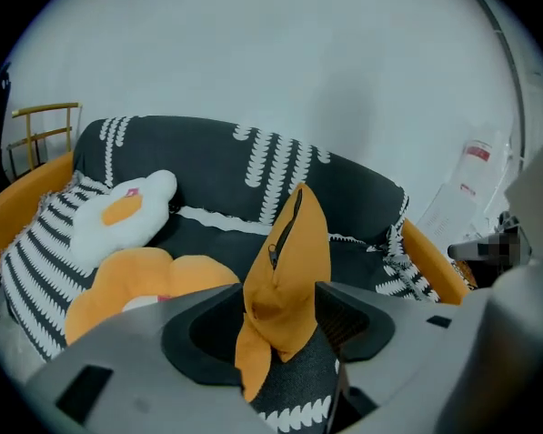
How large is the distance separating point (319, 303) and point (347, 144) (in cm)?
51.7

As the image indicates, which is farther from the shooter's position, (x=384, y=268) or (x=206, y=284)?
(x=384, y=268)

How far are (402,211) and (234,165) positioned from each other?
27.91 inches

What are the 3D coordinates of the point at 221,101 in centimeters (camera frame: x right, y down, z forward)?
(-15.9, -36.0, 34.3)

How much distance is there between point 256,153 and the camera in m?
0.37

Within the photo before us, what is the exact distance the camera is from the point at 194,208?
1.379 feet

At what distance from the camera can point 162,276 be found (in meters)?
0.18

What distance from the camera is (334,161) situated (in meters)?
0.40

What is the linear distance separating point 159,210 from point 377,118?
0.72 meters

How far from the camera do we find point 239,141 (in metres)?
0.36

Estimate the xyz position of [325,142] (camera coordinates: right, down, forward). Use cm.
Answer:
(18.0, -25.4, 41.5)

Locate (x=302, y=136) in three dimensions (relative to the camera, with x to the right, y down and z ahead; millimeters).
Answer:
(100, -264, 408)

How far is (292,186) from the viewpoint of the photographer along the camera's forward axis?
404mm

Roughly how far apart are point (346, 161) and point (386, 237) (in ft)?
1.24

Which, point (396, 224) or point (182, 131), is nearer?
point (182, 131)

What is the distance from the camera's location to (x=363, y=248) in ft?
1.56

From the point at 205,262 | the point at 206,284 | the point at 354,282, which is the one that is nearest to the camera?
the point at 206,284

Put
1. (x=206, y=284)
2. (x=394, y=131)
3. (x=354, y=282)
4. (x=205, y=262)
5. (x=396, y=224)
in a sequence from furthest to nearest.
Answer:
(x=396, y=224) → (x=394, y=131) → (x=354, y=282) → (x=205, y=262) → (x=206, y=284)

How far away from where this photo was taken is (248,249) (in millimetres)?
346

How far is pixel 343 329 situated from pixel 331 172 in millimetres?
432

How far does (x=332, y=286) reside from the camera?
3.05 inches

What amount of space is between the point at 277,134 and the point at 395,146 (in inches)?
18.81
